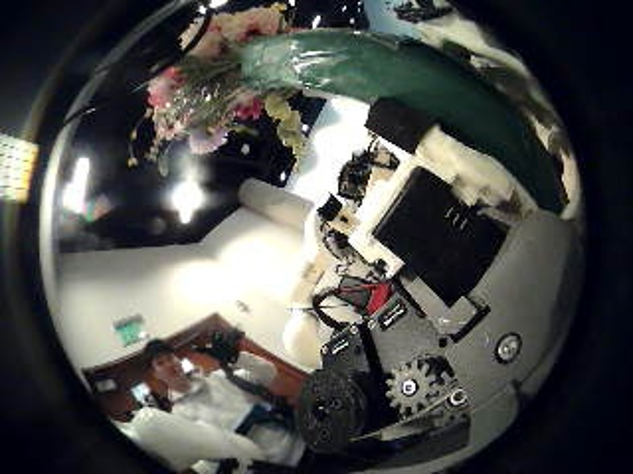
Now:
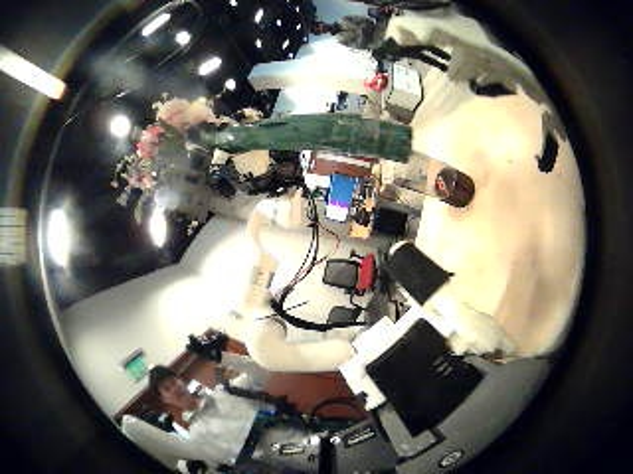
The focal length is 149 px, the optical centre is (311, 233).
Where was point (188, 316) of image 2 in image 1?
[198, 297]
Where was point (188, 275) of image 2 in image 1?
[206, 258]
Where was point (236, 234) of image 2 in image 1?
[261, 230]
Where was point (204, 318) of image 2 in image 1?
[210, 302]
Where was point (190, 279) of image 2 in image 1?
[207, 262]
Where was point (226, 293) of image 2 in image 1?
[239, 284]
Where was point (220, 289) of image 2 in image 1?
[235, 278]
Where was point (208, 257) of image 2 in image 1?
[229, 246]
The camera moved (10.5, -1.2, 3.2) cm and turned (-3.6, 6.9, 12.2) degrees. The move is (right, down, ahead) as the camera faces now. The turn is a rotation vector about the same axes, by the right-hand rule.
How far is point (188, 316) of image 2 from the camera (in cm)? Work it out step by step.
Same point in image 1: (198, 297)
Lens distortion: too large to triangulate
Depth by eye ≈ 131.8 cm
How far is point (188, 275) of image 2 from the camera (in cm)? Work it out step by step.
Same point in image 1: (206, 258)
Lens distortion: too large to triangulate
Depth by eye ≈ 186.5 cm
